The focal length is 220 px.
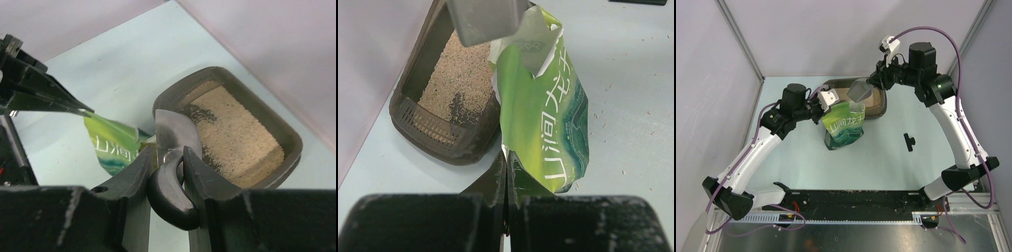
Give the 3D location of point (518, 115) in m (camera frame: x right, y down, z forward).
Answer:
(0.010, -0.009, 0.174)

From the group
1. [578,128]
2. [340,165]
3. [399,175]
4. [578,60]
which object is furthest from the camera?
[340,165]

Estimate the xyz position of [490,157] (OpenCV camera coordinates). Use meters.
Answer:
(-0.031, 0.065, 0.448)

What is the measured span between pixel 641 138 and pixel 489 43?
0.372m

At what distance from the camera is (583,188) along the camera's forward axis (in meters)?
0.384

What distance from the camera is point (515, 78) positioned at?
17.0 cm

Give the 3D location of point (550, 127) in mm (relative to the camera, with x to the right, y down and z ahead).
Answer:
(49, 2, 241)

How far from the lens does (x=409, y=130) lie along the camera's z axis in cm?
43.9

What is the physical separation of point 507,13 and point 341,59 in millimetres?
455

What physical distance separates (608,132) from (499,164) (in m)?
0.331

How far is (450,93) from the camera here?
510 mm

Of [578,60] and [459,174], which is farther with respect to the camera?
[459,174]

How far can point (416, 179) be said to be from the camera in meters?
0.498

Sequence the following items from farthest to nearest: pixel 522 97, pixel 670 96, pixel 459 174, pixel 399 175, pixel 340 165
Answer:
pixel 340 165 > pixel 399 175 > pixel 459 174 > pixel 670 96 > pixel 522 97

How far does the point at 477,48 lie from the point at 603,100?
0.999ft

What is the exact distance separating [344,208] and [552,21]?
0.650 meters

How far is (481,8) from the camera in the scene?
0.168m

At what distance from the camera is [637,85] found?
0.391 m

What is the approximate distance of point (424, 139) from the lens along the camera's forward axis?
421mm

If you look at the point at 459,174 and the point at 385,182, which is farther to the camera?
the point at 385,182

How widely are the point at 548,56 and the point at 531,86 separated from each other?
30 mm

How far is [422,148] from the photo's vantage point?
426mm
